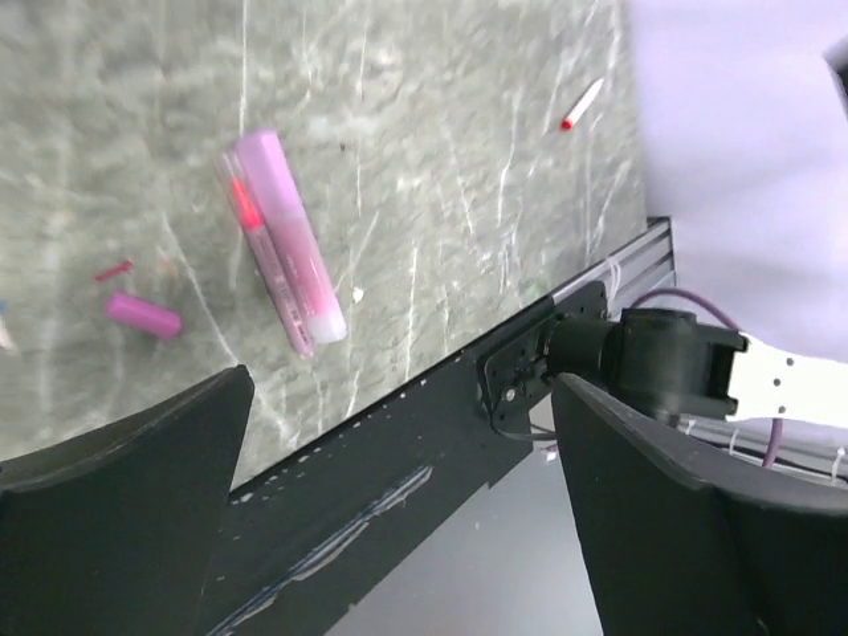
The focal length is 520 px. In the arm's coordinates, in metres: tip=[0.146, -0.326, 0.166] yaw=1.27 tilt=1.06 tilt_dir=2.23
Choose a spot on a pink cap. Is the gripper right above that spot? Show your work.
Pink cap: at (127, 310)
Spot straight below the gripper: (187, 335)
Error right in the image ≈ -0.028 m
Error up in the image ≈ 0.014 m
Image right, in the arm's axes = (cos(yaw), sin(yaw)) = (cos(1.27), sin(1.27)) = (0.296, 0.955)
Image up, in the arm's axes = (-sin(yaw), cos(yaw)) = (-0.955, 0.296)
Move = error right × image right + error up × image up = -0.028 × (0.296, 0.955) + 0.014 × (-0.955, 0.296) = (-0.022, -0.023) m
Goal = tip + move = (0.146, -0.326) + (-0.022, -0.023) = (0.124, -0.349) m
Distance to move = √((-0.022)² + (-0.023)²) = 0.032 m
Lined up (within 0.02 m)? 0.032 ≥ 0.02, so no
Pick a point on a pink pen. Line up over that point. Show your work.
Pink pen: at (263, 162)
Spot straight below the gripper: (187, 335)
Error right in the image ≈ 0.031 m
Error up in the image ≈ 0.087 m
Image right, in the arm's axes = (cos(yaw), sin(yaw)) = (cos(1.27), sin(1.27)) = (0.296, 0.955)
Image up, in the arm's axes = (-sin(yaw), cos(yaw)) = (-0.955, 0.296)
Move = error right × image right + error up × image up = 0.031 × (0.296, 0.955) + 0.087 × (-0.955, 0.296) = (-0.074, 0.055) m
Goal = tip + move = (0.146, -0.326) + (-0.074, 0.055) = (0.072, -0.271) m
Distance to move = √((-0.074)² + 0.055²) = 0.092 m
Lined up already (within 0.02 m)? 0.092 ≥ 0.02, so no
